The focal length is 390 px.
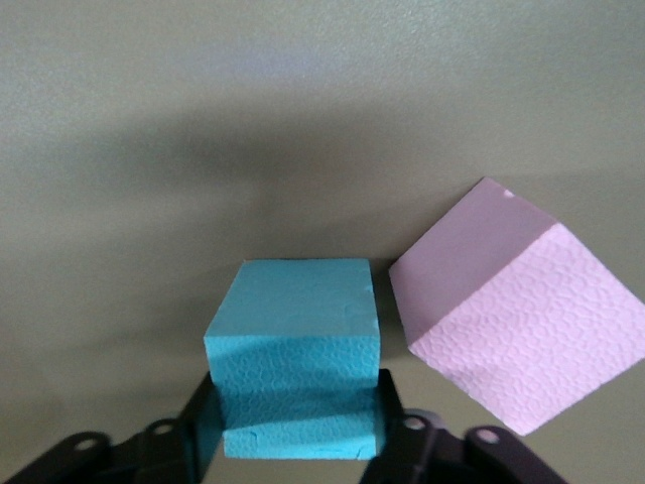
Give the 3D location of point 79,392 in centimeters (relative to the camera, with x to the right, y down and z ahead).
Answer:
(-13.8, 8.4, 21.7)

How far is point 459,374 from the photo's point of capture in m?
0.13

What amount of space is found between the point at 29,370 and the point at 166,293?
9.8 centimetres

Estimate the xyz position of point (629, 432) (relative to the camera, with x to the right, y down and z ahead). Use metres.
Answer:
(0.169, 0.105, 0.215)

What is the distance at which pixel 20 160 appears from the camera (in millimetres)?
167

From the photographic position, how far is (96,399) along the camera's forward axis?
0.22m

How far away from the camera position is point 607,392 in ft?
0.67

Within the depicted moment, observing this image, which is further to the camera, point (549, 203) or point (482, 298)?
point (549, 203)

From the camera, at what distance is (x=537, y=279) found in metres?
0.11

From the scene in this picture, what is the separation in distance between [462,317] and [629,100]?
11.3 cm

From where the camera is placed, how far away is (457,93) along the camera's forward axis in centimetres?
15.1

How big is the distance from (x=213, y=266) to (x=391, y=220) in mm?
85

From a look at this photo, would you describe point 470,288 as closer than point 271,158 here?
Yes

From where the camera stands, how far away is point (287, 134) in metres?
0.16

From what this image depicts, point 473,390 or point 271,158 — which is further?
point 271,158

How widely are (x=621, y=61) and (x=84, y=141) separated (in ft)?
0.70

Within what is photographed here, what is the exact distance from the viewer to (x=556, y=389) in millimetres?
127

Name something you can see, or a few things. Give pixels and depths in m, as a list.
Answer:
- light blue block [295,353]: 0.128 m
